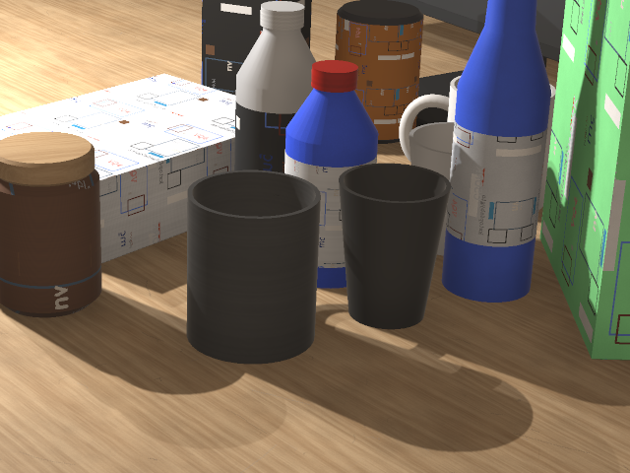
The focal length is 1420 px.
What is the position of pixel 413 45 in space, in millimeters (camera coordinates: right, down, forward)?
(83, -161, 1193)

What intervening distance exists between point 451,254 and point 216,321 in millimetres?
184

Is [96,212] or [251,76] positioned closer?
[96,212]

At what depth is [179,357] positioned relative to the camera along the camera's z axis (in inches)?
33.29

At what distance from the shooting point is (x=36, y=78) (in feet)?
4.448

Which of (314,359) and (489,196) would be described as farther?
(489,196)

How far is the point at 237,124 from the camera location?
988mm

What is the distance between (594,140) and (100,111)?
39.4cm

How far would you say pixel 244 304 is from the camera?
32.51 inches

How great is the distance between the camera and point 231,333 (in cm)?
83.4

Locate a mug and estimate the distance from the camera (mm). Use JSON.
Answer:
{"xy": [252, 265], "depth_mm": 816}

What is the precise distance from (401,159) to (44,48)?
1.502 feet

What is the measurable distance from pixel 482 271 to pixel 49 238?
0.917ft

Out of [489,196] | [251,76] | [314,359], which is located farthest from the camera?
[251,76]

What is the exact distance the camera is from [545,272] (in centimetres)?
98.1

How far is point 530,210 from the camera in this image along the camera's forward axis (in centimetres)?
91.6

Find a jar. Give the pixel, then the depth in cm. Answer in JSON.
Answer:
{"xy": [49, 224], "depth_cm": 85.7}

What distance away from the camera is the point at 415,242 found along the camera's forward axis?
0.863 m

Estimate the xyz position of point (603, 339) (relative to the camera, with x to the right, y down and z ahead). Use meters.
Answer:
(0.175, 0.062, 0.858)
